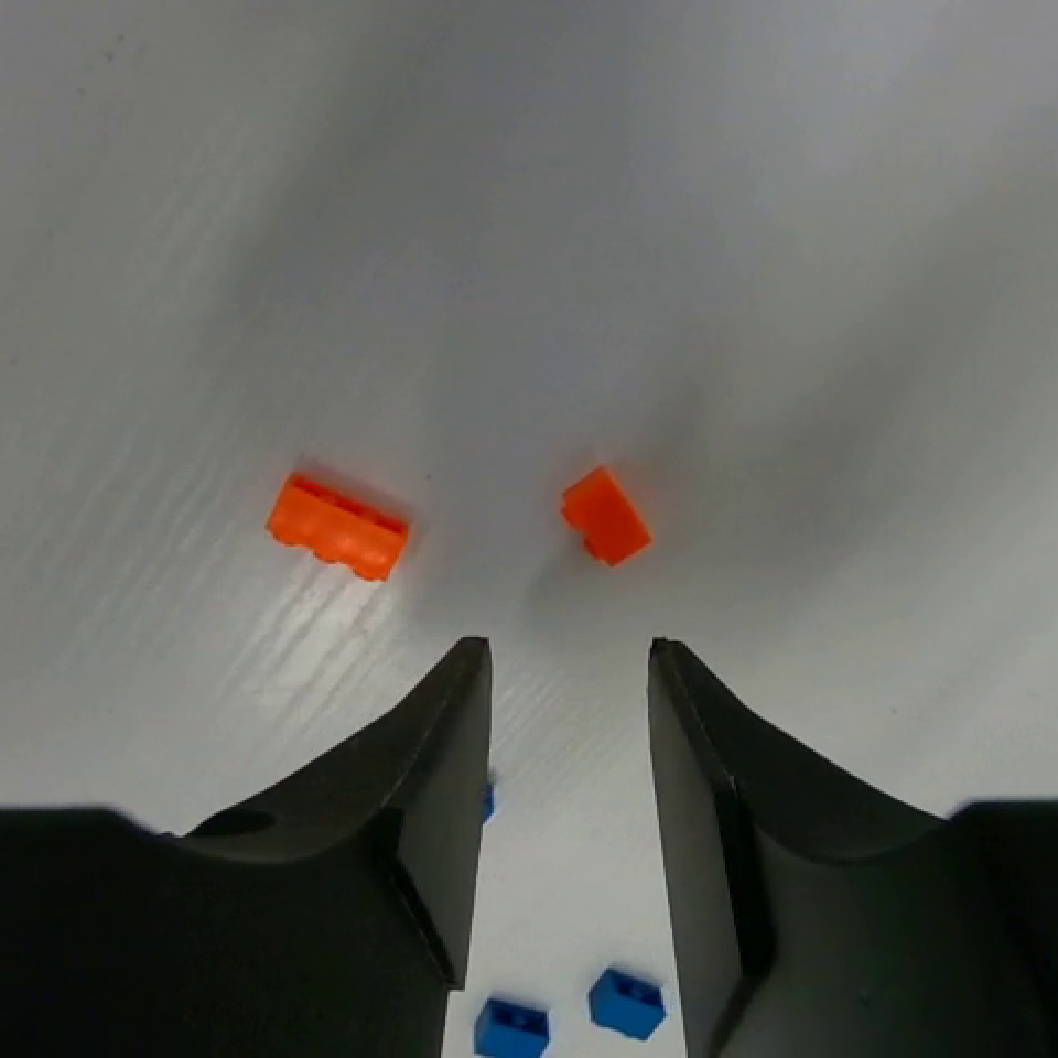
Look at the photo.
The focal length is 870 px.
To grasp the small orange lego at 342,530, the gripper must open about 13mm.
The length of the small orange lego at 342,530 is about 24mm.
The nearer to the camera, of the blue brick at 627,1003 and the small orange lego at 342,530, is the small orange lego.
